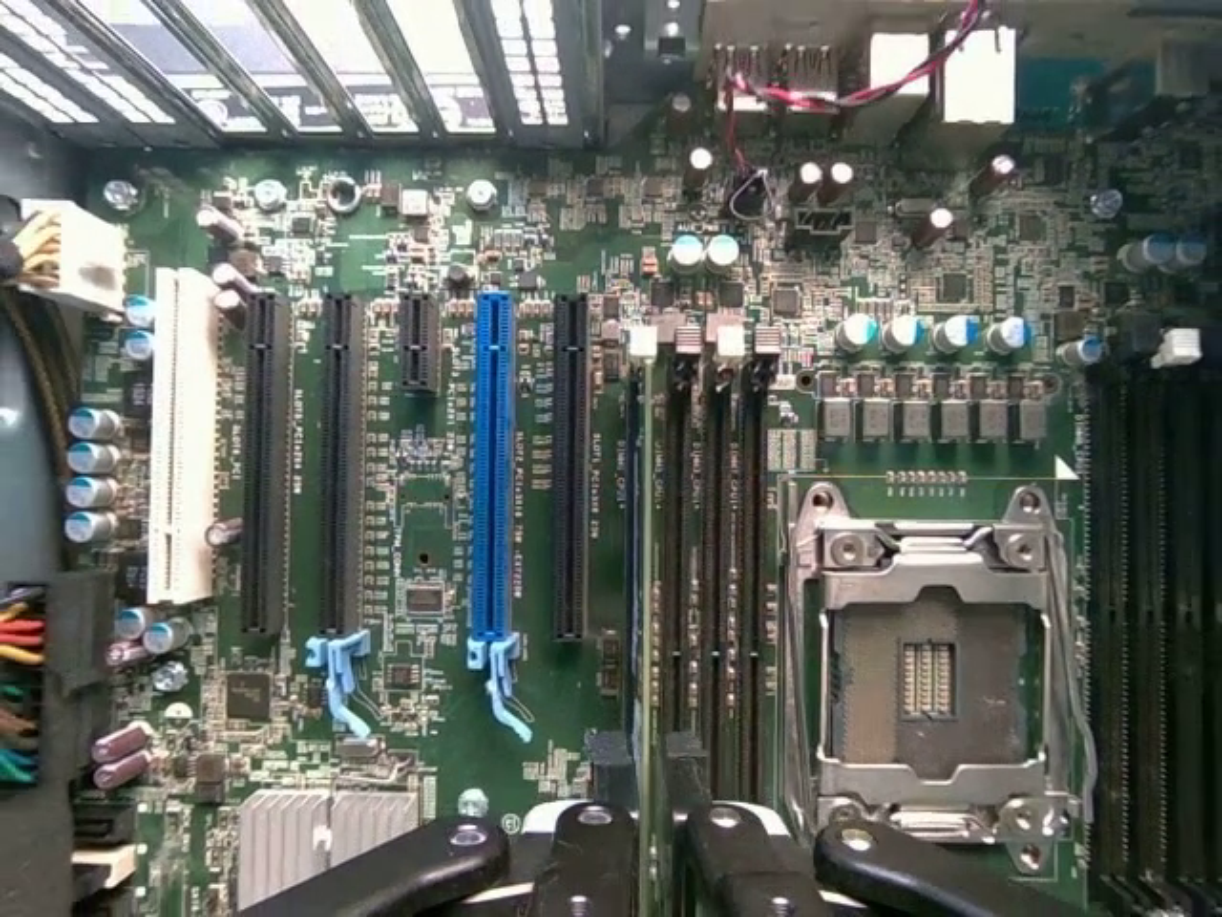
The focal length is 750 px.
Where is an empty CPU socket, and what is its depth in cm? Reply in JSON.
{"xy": [928, 667], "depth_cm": 20.0}
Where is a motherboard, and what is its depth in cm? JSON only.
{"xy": [440, 249], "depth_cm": 20.6}
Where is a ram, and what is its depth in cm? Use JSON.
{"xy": [634, 575], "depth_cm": 20.1}
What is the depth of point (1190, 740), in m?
0.197
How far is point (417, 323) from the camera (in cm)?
19.6
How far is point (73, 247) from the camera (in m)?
0.185
